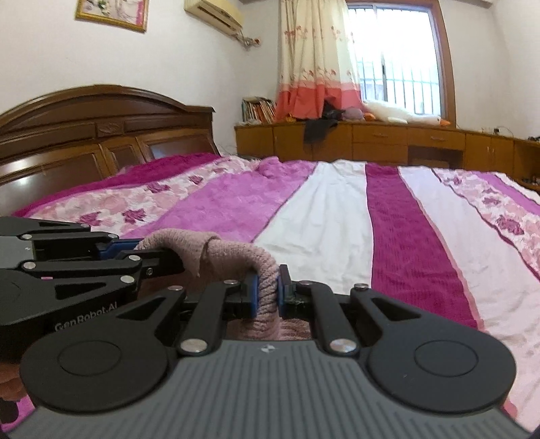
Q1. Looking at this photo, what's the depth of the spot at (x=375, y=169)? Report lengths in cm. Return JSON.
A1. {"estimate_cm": 123}

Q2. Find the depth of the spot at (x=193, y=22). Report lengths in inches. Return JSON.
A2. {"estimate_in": 65}

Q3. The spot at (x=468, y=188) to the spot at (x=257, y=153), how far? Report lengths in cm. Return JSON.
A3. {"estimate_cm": 203}

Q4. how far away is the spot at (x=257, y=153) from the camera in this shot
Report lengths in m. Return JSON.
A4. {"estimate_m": 2.55}

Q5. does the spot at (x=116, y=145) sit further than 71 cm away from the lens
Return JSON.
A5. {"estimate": true}

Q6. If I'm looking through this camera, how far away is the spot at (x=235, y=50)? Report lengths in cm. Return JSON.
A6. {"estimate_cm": 241}

